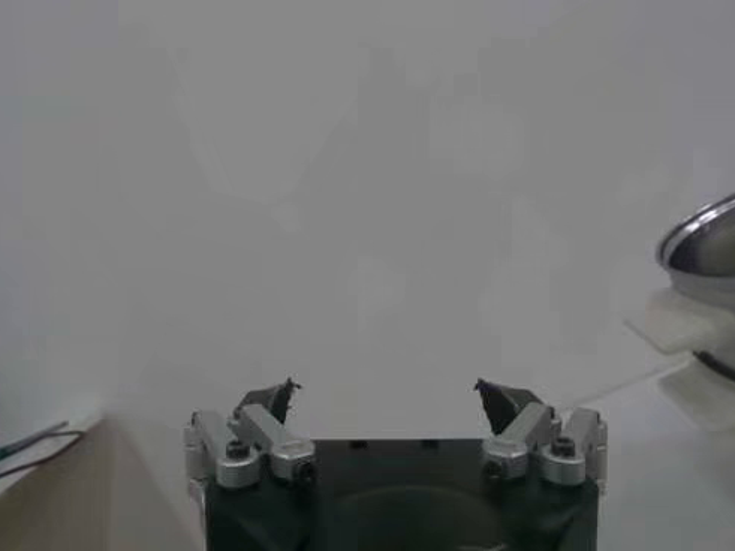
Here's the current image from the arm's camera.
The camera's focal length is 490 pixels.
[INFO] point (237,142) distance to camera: 24.4 in.
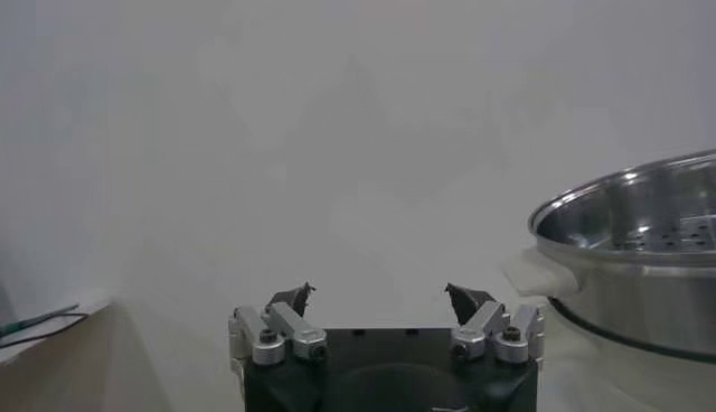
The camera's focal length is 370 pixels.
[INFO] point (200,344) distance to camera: 26.7 in.
